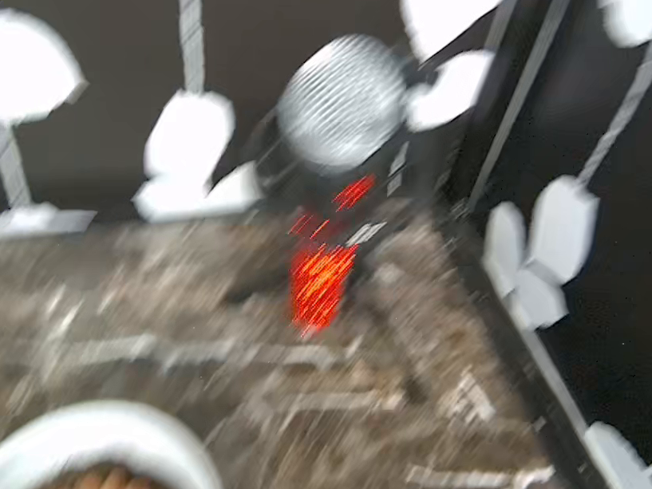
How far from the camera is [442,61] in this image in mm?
530

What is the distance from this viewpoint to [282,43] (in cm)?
47.1

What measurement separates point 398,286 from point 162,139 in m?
0.26

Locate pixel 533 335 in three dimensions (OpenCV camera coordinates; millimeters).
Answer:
(214, 90, 566)

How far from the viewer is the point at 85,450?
0.28 metres

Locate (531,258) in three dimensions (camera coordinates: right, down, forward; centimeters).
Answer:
(20.8, 1.6, 55.9)

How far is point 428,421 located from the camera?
0.43 m

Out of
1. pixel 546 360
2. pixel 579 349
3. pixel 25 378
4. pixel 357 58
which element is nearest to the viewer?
pixel 357 58

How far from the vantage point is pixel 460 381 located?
463 mm

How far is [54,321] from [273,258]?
202mm

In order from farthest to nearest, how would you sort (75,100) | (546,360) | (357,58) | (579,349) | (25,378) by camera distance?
(546,360) > (579,349) > (75,100) > (25,378) > (357,58)

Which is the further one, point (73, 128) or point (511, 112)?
point (511, 112)

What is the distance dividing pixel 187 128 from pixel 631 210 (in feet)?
1.26

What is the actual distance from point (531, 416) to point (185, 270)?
12.86 inches

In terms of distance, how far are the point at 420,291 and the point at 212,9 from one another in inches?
11.67

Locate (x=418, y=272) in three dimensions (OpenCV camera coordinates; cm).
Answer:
(9.1, 2.8, 54.0)

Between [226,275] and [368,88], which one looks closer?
[368,88]

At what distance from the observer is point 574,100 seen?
49.0cm

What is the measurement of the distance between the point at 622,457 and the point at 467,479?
6.20 inches

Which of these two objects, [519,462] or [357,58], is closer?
[357,58]

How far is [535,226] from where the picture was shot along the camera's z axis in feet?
1.81

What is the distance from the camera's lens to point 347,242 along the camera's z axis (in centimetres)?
28.9

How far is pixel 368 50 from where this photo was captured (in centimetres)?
24.6
